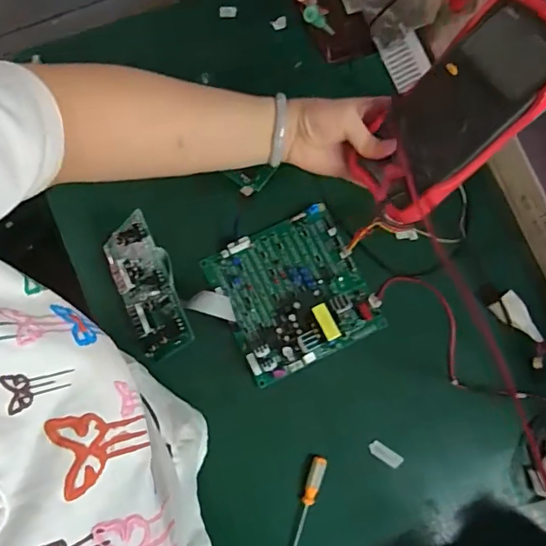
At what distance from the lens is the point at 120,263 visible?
24.40 inches

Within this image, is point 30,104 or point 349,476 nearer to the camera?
point 30,104

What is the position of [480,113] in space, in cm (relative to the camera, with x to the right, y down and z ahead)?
(17.1, -13.1, 42.5)

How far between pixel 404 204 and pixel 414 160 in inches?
1.55

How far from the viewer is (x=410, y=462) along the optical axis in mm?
604

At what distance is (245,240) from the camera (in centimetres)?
64.2

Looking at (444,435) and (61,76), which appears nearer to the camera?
(61,76)

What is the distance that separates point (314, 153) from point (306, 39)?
298mm

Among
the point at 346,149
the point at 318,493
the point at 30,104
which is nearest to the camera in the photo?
the point at 30,104

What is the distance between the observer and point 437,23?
66.1 cm

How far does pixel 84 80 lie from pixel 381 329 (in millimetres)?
422

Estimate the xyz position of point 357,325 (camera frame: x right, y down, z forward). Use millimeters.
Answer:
(105, 66, 626)

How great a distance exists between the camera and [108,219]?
0.653 meters

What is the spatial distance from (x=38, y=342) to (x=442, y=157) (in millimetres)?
352

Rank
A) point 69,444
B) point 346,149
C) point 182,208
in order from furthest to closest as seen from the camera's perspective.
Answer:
1. point 182,208
2. point 346,149
3. point 69,444

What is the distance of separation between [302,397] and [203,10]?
0.552 metres

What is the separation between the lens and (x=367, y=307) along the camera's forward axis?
626mm

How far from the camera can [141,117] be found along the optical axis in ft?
1.345

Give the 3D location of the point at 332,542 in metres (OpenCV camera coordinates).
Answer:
(0.070, 0.318, 0.580)

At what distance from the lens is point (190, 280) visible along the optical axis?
2.237 ft

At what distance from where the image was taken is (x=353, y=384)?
24.35 inches

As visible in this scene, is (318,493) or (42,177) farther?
(318,493)

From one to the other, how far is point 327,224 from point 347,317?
0.401 feet
